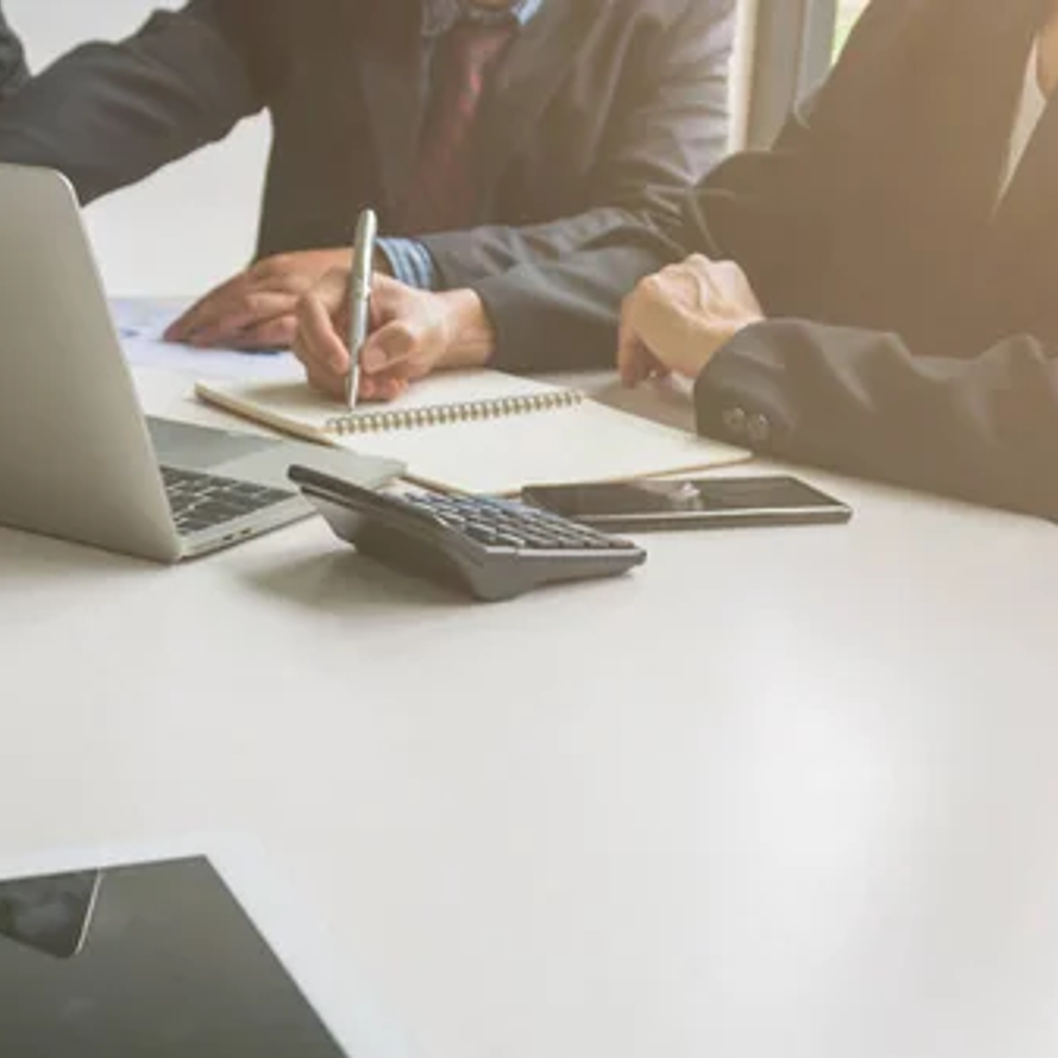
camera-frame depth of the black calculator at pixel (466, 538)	1.09 m
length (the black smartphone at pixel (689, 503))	0.15 m
